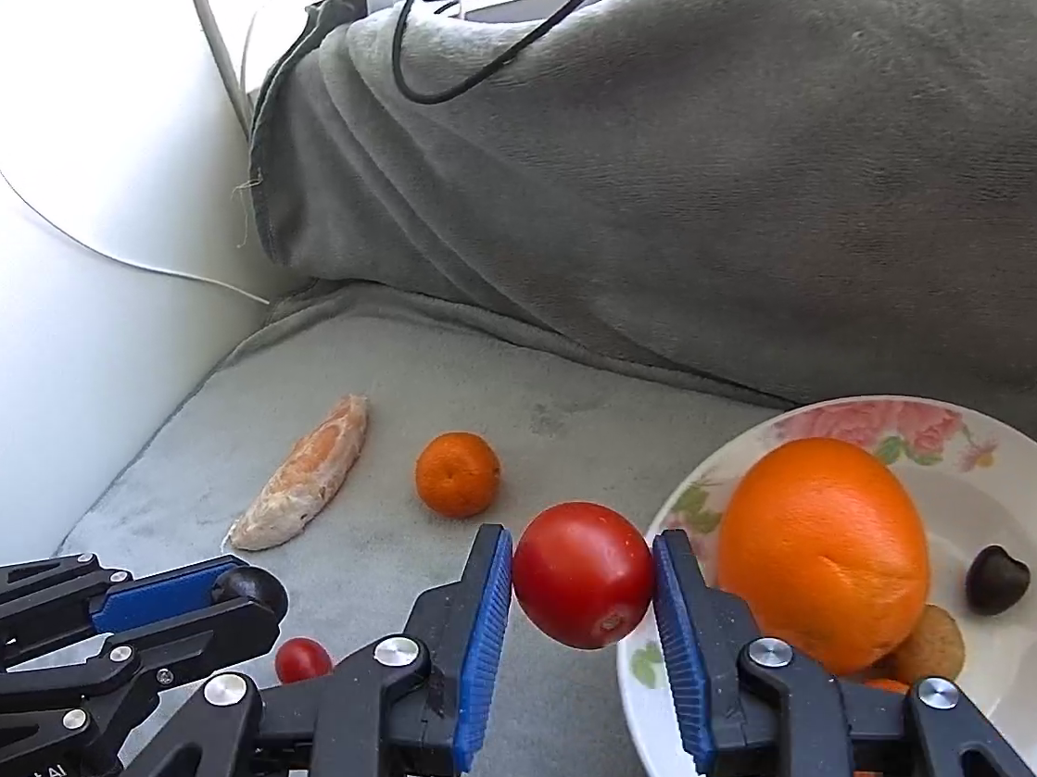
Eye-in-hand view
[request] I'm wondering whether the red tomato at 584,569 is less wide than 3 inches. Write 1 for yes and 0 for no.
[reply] 1
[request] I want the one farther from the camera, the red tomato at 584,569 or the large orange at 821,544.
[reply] The large orange
